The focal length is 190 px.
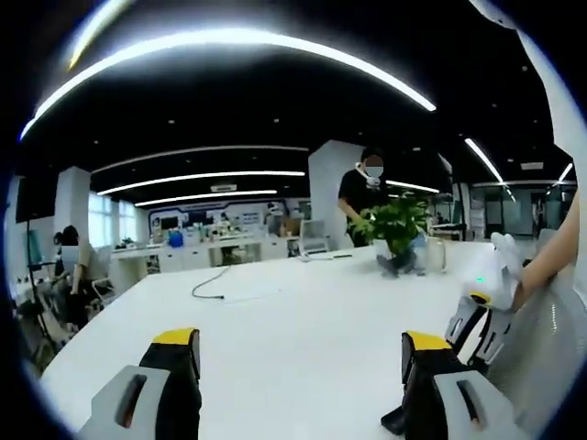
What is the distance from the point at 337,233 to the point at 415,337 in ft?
10.29

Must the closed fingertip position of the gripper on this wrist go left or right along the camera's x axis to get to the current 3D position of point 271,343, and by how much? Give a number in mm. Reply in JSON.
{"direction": "left", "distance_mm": 63}

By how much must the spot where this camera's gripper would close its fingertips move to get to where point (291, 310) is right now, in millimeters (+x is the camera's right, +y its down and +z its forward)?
(-32, 142, 366)

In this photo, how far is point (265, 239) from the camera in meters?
2.87

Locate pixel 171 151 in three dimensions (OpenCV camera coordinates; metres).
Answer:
(-2.533, -1.650, 2.814)

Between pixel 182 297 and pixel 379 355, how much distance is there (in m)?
0.64

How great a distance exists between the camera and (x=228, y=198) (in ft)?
15.66

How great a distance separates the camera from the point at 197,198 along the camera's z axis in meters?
4.61

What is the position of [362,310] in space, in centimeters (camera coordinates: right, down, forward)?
(14.8, 18.3, 45.1)

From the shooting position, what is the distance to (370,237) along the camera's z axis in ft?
2.69

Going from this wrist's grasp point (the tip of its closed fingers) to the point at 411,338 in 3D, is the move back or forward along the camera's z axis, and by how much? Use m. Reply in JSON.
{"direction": "back", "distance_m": 0.037}

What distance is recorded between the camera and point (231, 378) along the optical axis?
0.758ft

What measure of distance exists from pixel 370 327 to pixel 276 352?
199mm

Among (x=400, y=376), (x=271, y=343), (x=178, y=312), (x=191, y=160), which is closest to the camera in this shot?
(x=400, y=376)

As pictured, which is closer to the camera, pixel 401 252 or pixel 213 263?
pixel 401 252

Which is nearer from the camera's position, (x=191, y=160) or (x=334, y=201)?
(x=334, y=201)

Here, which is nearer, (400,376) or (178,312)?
(400,376)

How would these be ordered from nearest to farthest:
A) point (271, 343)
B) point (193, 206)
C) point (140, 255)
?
point (271, 343) < point (140, 255) < point (193, 206)

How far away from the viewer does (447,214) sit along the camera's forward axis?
5063 mm

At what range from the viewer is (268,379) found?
0.23m

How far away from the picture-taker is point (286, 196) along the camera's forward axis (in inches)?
198.26

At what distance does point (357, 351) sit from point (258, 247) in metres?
2.76

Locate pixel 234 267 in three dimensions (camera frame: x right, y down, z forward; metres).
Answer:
(-0.404, 0.171, 1.067)

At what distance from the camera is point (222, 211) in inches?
186.10

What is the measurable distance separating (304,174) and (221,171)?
2.19 m

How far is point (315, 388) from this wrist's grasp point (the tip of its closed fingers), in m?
0.19

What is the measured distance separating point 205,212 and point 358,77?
4.57m
